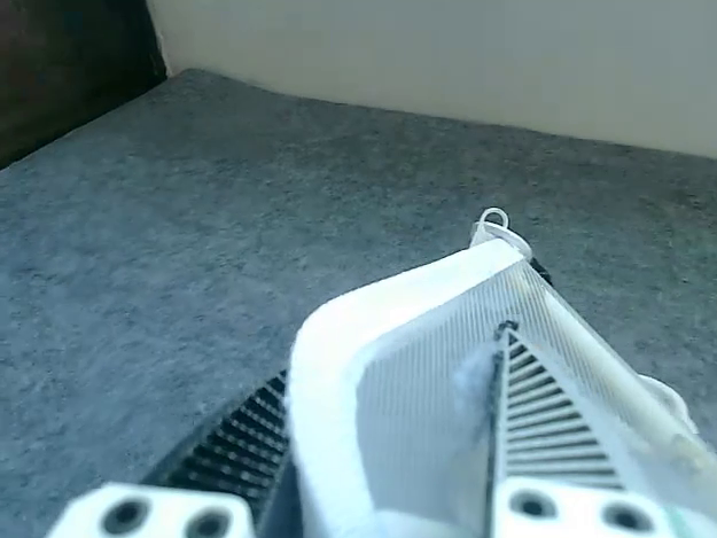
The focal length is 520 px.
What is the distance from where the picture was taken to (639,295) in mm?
303

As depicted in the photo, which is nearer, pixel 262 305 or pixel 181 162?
pixel 262 305

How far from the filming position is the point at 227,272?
32.9cm

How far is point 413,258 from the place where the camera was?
334 millimetres

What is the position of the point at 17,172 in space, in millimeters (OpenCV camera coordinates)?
(-284, -80, 432)

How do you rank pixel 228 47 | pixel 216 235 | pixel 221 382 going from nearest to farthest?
1. pixel 221 382
2. pixel 216 235
3. pixel 228 47

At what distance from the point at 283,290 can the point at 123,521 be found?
240 millimetres

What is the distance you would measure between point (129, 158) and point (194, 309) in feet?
0.690

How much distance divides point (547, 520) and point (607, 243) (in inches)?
11.97

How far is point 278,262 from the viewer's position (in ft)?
1.099

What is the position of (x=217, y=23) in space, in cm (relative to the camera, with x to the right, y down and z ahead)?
(-14.1, -24.5, 51.8)

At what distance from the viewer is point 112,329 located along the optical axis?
294mm

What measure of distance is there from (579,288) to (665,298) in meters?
0.046

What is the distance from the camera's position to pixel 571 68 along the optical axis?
0.414 m

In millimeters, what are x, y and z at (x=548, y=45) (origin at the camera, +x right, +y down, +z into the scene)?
(149, -176, 409)

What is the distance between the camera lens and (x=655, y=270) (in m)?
0.319

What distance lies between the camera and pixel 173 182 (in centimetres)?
41.3

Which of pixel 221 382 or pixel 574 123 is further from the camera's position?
pixel 574 123

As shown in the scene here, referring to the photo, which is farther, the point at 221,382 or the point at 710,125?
the point at 710,125

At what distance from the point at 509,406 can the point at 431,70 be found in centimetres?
41.2

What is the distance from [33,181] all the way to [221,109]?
0.180 meters

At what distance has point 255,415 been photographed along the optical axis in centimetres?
10.3

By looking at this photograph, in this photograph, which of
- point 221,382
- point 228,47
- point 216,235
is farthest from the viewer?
point 228,47
